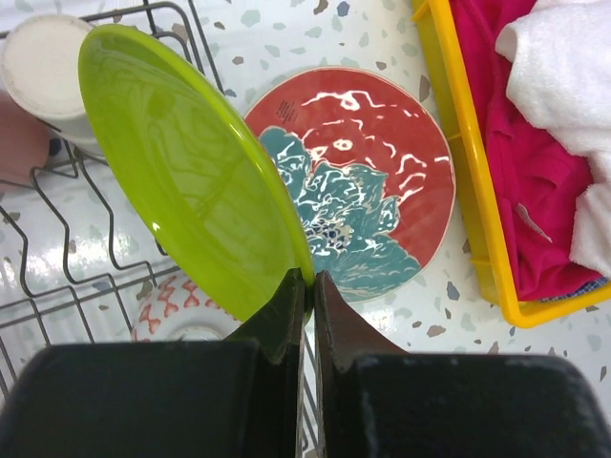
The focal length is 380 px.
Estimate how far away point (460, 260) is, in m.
0.393
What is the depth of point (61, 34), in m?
0.222
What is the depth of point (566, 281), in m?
0.345
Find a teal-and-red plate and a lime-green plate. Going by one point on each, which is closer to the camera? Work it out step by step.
Teal-and-red plate: at (368, 200), depth ≈ 36.1 cm
Lime-green plate: at (191, 172), depth ≈ 18.6 cm
Depths: 18.6 < 36.1
Closer to the camera: lime-green plate
